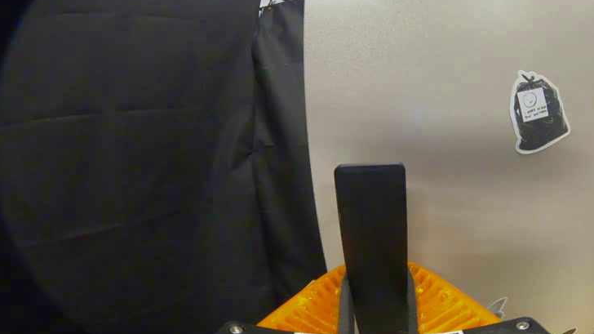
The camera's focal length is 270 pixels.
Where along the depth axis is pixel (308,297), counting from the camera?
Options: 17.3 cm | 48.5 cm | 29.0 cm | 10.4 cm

10.4 cm

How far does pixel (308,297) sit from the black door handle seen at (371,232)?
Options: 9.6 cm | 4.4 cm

4.4 cm

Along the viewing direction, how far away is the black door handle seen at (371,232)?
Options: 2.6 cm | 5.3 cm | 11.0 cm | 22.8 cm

11.0 cm

